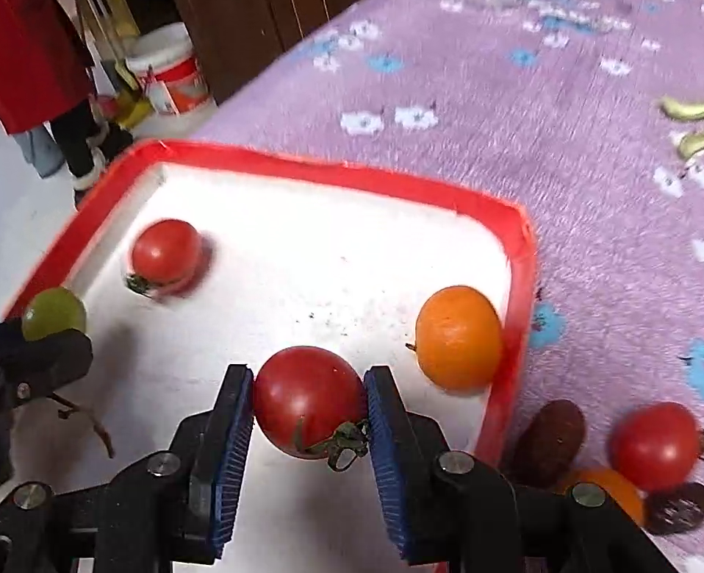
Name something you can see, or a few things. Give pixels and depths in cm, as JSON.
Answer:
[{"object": "red-rimmed white tray", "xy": [336, 176], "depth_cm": 19.9}, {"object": "orange", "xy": [460, 336], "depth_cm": 14.3}, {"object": "green grape", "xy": [54, 312], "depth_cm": 14.2}, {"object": "red tomato", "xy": [167, 252], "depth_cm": 17.8}]

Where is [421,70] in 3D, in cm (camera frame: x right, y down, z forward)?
(5.2, -15.1, 29.3)

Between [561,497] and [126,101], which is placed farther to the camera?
[126,101]

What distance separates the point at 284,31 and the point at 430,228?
1377 mm

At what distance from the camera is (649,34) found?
299mm

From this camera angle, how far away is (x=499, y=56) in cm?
29.3

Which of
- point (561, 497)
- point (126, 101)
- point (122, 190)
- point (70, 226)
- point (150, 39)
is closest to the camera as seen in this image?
point (561, 497)

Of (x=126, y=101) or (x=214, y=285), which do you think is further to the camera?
(x=126, y=101)

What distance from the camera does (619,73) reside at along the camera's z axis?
26.7 cm

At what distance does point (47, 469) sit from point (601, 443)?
225 millimetres

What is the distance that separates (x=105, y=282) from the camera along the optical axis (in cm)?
20.5

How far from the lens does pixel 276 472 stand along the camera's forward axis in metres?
0.15

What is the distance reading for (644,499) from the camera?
0.399ft

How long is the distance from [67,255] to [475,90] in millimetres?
263

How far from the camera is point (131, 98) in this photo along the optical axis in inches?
70.39

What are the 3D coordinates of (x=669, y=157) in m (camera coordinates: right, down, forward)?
(0.194, -0.073, 0.215)

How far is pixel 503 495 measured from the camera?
71mm

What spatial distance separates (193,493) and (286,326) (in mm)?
113
